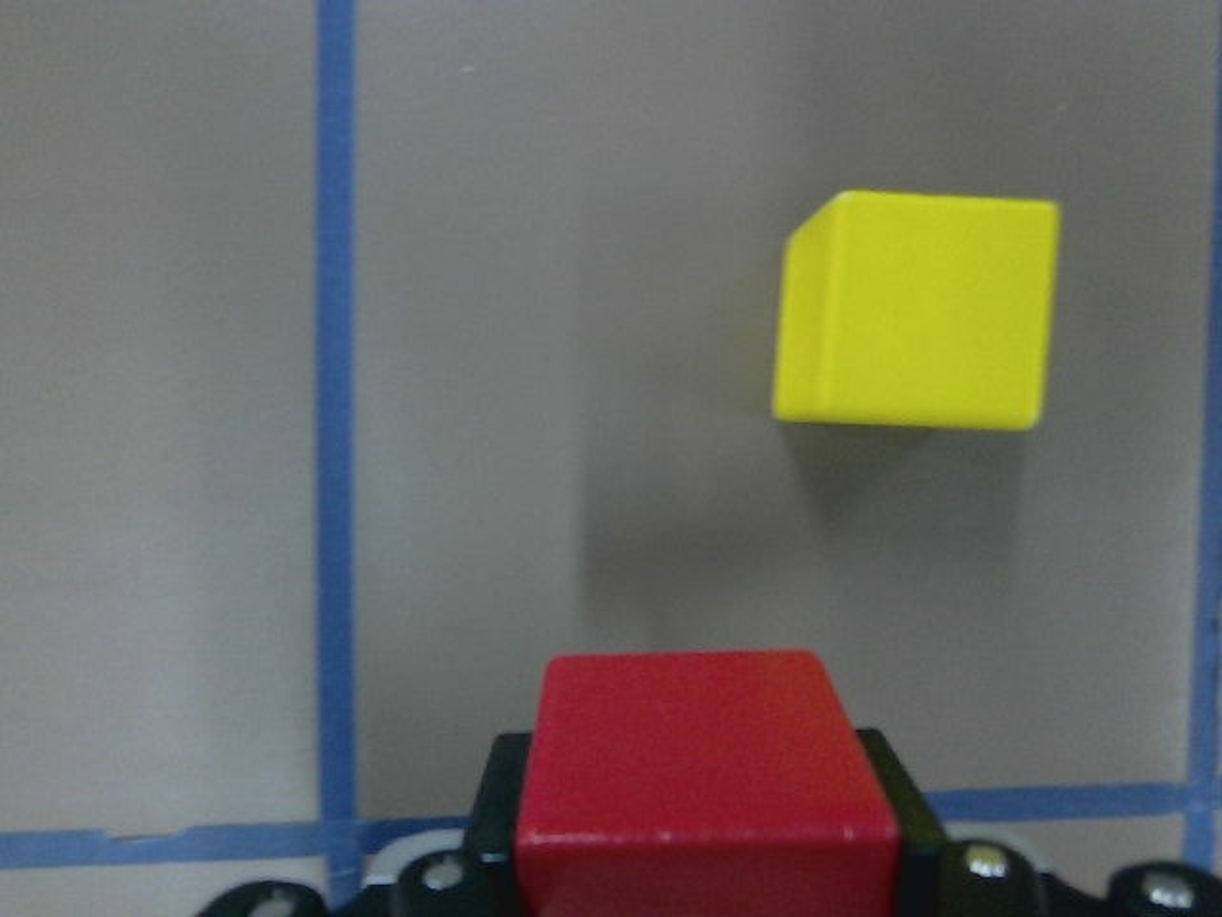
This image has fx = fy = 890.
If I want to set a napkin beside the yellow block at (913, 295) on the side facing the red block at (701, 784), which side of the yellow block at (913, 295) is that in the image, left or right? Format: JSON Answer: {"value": "left"}
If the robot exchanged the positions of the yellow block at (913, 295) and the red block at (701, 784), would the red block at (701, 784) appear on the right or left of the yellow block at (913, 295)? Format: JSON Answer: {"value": "right"}
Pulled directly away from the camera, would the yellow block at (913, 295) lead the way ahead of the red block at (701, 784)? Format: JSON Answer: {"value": "yes"}
